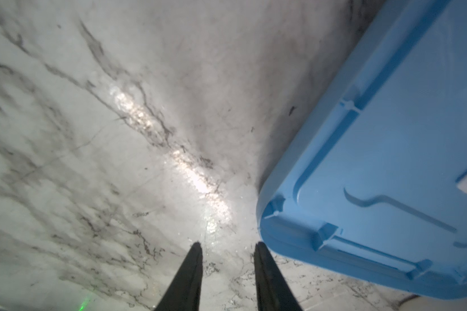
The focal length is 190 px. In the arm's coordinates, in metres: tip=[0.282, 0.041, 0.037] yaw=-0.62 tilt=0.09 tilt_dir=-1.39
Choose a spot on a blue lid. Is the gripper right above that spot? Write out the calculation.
Blue lid: pixel (388, 177)
Going straight down, the gripper lands at: (221, 201)
Error right in the image ≈ 0.096 m
Error up in the image ≈ 0.023 m
Image right, in the arm's axes = (cos(yaw), sin(yaw)) = (cos(-0.62), sin(-0.62)) = (0.814, -0.581)
Image up, in the arm's axes = (-sin(yaw), cos(yaw)) = (0.581, 0.814)
Move = error right * image right + error up * image up = 0.096 * (0.814, -0.581) + 0.023 * (0.581, 0.814) = (0.092, -0.037) m
Goal = tip + move = (0.282, 0.041) + (0.092, -0.037) = (0.374, 0.004) m
Distance to move = sqrt(0.092^2 + (-0.037)^2) = 0.099 m
Lined up (within 0.02 m)? 0.099 >= 0.02, so no
